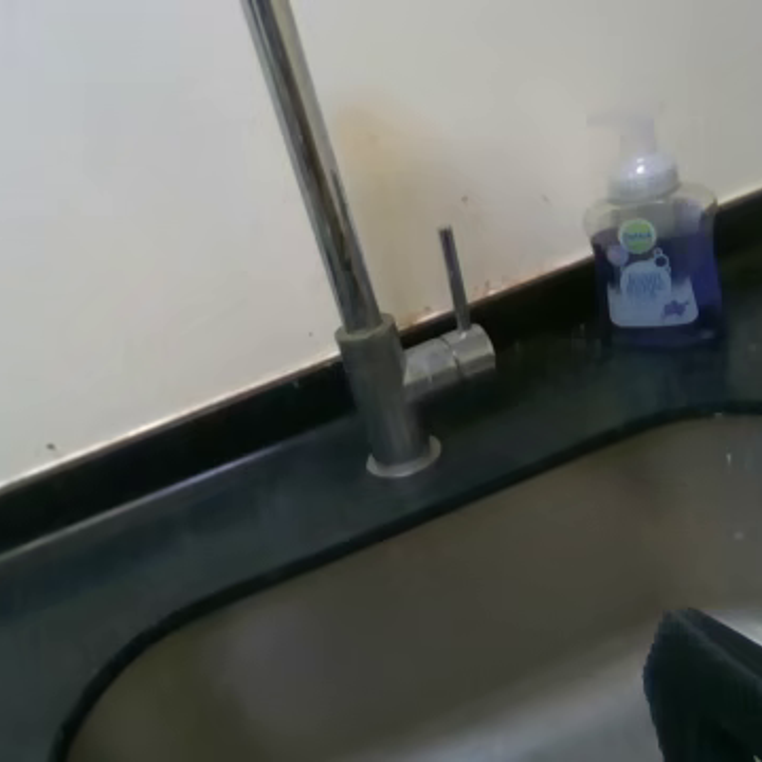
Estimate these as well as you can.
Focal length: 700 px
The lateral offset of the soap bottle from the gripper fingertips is 21.5 centimetres to the right.
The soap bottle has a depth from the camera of 45.3 centimetres.
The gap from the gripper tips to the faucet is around 32.7 centimetres.
